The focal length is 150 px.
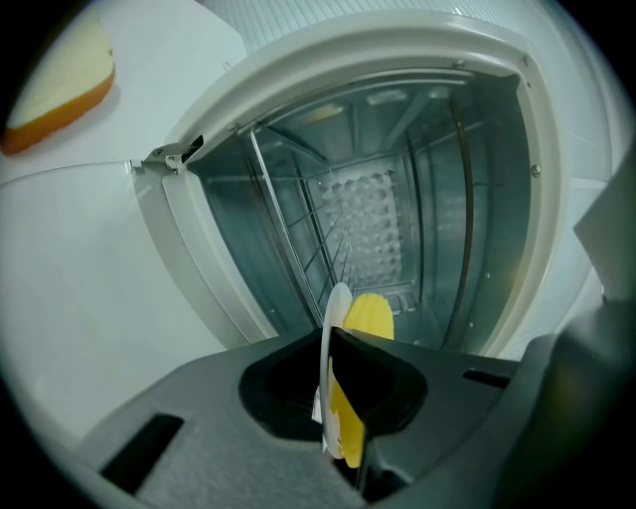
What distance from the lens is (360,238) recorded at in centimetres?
32.7

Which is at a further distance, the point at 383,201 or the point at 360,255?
the point at 360,255

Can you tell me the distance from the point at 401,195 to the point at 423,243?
0.343 ft

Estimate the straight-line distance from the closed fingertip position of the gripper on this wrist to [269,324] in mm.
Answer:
66

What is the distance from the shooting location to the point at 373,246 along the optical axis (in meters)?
0.328

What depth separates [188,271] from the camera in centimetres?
8.5

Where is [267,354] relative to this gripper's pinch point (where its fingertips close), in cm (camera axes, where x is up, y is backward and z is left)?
(0.5, 4.7, 3.4)

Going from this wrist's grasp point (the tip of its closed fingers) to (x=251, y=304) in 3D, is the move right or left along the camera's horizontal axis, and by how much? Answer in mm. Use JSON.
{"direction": "left", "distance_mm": 70}

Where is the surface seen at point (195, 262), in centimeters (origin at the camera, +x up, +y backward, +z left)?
(-0.6, -9.0, 9.2)

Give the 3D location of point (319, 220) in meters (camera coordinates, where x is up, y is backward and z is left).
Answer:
(0.074, -0.318, 0.006)

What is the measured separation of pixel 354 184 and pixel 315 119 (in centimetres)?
21.8

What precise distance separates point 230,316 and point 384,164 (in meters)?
0.331

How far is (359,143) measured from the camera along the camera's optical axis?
16.0 centimetres

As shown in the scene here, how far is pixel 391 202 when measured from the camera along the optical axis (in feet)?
0.922

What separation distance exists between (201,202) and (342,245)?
28.6 cm

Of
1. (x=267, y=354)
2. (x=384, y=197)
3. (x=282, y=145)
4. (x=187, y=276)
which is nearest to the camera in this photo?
(x=267, y=354)

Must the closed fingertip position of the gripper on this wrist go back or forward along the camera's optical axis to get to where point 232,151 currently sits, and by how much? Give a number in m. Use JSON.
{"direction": "back", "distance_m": 0.027}

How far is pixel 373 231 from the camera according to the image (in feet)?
1.032

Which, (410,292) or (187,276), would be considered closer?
(187,276)

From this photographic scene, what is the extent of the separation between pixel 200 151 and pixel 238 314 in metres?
0.125

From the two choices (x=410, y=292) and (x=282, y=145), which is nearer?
(x=282, y=145)

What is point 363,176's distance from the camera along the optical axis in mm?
271

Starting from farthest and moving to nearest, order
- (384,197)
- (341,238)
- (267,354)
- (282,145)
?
(341,238) → (384,197) → (282,145) → (267,354)

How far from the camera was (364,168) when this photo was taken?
264mm

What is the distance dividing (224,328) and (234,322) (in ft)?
0.033

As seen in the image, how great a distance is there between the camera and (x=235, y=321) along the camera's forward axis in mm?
111

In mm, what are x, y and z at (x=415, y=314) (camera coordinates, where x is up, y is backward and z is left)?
(-130, -281, -202)
